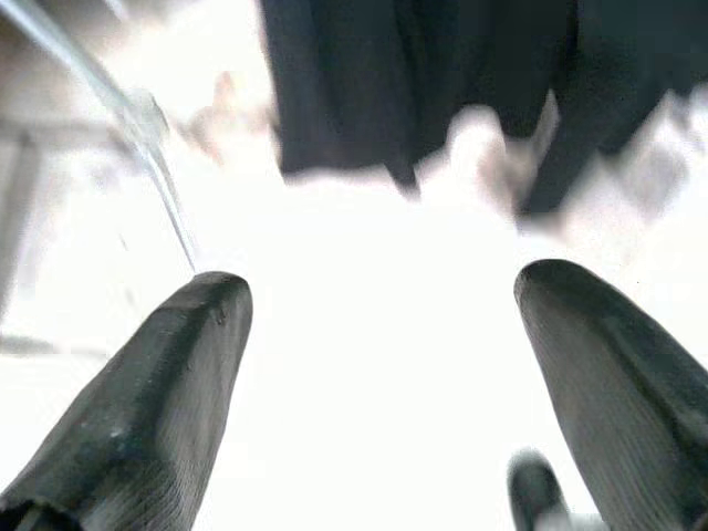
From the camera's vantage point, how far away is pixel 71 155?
104.3 cm

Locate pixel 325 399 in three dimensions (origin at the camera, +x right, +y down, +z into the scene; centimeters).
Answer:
(-5.8, 21.3, 72.0)

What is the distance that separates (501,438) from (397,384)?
0.554 feet

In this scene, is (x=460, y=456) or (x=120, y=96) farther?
(x=460, y=456)

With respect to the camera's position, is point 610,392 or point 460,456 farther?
point 460,456

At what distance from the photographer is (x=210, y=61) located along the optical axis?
1.037 metres

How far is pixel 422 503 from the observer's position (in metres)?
0.639

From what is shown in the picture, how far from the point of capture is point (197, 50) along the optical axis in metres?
1.060

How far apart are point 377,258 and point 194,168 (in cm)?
46.1

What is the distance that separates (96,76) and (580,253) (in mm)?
713

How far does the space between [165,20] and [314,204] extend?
2.353ft

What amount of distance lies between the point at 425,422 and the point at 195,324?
654 mm

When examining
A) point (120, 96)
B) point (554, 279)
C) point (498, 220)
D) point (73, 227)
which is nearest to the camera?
point (554, 279)

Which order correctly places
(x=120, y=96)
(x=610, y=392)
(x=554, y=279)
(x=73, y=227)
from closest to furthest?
(x=610, y=392) → (x=554, y=279) → (x=120, y=96) → (x=73, y=227)

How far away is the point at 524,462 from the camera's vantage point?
24.61 inches

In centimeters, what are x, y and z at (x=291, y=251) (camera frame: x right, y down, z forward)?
(-12.9, -3.0, 82.4)

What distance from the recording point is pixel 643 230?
69.6 centimetres

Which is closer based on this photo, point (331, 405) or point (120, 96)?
point (120, 96)

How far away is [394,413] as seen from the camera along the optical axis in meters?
0.689

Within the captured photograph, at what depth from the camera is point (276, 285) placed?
2.650ft

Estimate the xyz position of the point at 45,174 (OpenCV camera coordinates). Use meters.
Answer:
(-0.749, -0.224, 1.043)

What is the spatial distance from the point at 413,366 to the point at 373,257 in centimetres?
20.0

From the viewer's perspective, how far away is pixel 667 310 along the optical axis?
0.651 m
